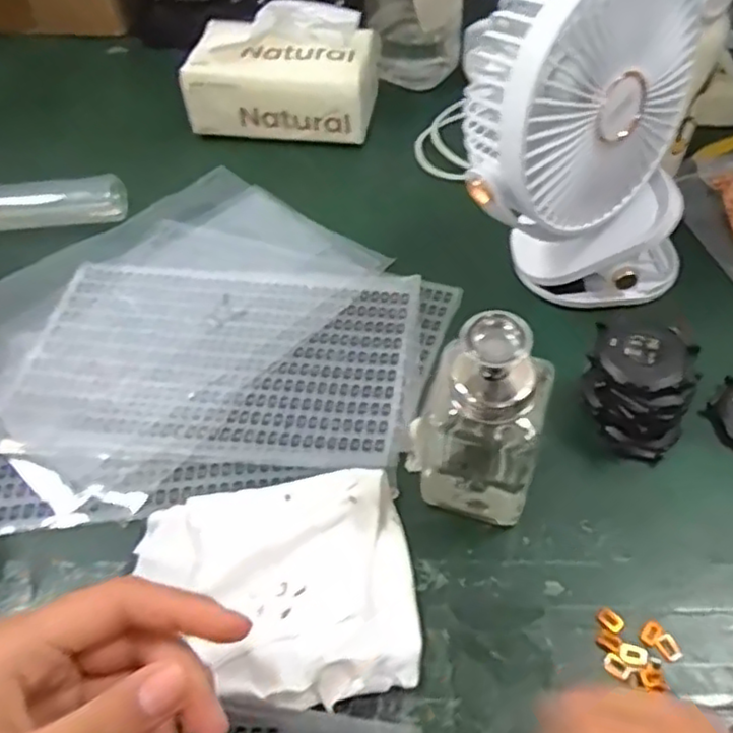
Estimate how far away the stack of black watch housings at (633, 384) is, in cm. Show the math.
Edge pixels: (643, 324), (643, 462)
Real span ≈ 7.6 cm
Apparent span = 462 − 324 = 138 px
Focal length ≈ 680 px
Depth = focal length × real span / apparent span = 680 × 7.6 / 138 = 37.4 cm
